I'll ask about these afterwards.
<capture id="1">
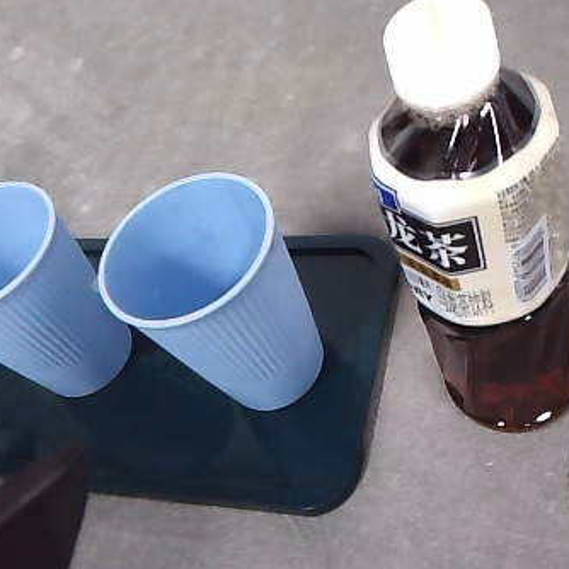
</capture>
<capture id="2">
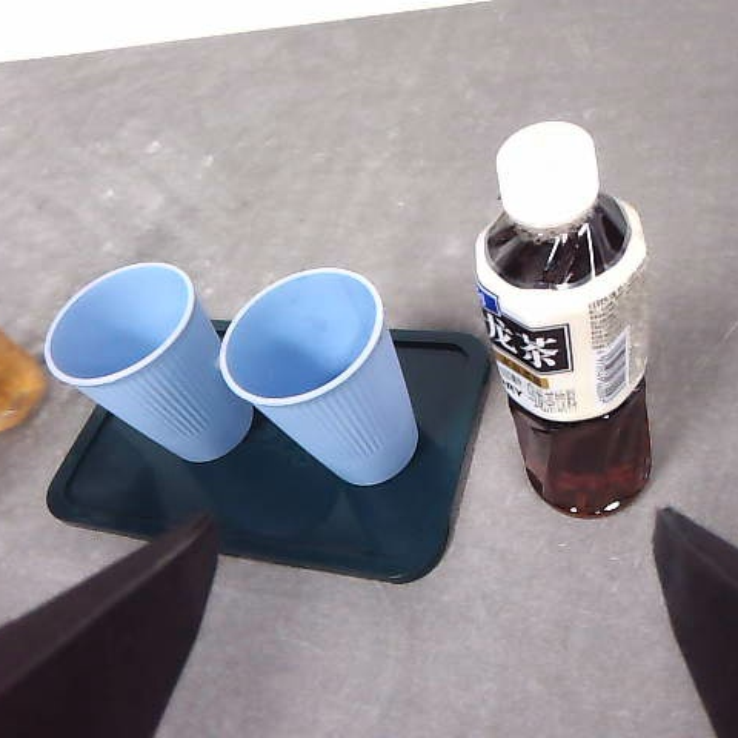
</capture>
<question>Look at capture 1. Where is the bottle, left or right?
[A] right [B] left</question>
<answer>[A]</answer>
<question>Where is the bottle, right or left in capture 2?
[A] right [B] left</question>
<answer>[A]</answer>
